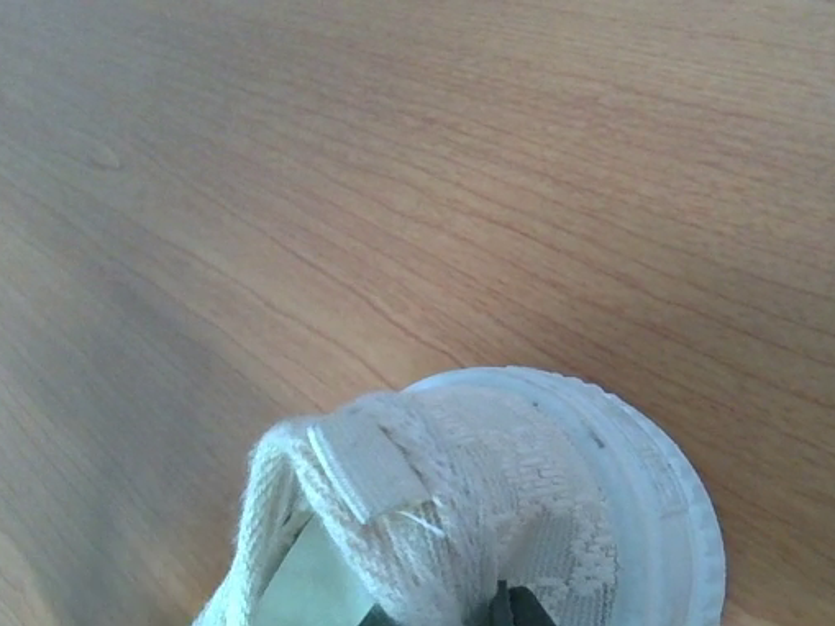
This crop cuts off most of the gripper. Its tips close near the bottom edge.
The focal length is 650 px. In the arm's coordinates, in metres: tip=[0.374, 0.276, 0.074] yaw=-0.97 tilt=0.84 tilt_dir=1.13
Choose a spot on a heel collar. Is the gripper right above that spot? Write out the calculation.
Heel collar: at (415, 557)
Spot straight below the gripper: (588, 598)
Gap right in the picture ≈ 0.005 m, after correcting for the viewing angle (in raw pixels, the point is left of the landing spot)
Gap up in the picture ≈ 0.009 m
Picture right, in the arm's axes = (cos(yaw), sin(yaw)) = (cos(-0.97), sin(-0.97)) = (0.565, -0.825)
Picture up, in the arm's axes = (-sin(yaw), cos(yaw)) = (0.825, 0.565)
Move = gap right × picture right + gap up × picture up = 0.005 × (0.565, -0.825) + 0.009 × (0.825, 0.565) = (0.010, 0.001) m
New position = tip + move = (0.374, 0.276) + (0.010, 0.001) = (0.384, 0.277) m
Distance to move = √(0.010² + 0.001²) = 0.010 m
Lined up (within 0.02 m)? 0.010 < 0.02, so yes
